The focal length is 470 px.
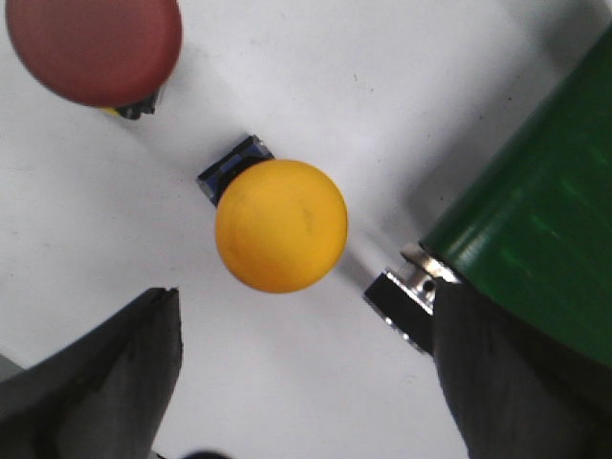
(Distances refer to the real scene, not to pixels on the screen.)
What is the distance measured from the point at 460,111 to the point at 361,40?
0.06m

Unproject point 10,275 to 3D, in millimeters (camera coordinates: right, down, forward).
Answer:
(-115, 26, 184)

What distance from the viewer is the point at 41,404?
6.4 cm

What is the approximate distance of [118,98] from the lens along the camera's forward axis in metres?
0.11

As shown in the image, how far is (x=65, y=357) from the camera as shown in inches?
3.16

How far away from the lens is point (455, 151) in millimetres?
222

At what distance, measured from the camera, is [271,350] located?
0.22 meters

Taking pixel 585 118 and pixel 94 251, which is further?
pixel 94 251

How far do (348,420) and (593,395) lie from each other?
187mm

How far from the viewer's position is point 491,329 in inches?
3.62

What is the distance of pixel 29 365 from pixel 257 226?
132mm

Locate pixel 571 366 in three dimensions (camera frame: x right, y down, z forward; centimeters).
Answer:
(4.3, 2.6, 7.7)

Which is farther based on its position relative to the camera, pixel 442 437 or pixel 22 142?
pixel 442 437

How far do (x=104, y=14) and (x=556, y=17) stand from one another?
20.3 cm

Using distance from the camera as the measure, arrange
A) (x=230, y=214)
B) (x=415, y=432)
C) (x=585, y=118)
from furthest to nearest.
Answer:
(x=415, y=432) → (x=585, y=118) → (x=230, y=214)

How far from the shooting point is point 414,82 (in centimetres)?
21.0

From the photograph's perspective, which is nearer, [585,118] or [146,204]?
[585,118]

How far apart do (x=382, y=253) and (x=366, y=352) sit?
0.165ft

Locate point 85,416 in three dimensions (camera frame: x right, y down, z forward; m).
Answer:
(-0.033, 0.031, 0.070)

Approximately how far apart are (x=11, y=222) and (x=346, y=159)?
0.14 m

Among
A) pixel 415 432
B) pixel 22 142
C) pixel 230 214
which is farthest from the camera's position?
pixel 415 432

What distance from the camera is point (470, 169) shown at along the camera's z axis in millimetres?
225

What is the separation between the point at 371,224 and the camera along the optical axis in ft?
0.72
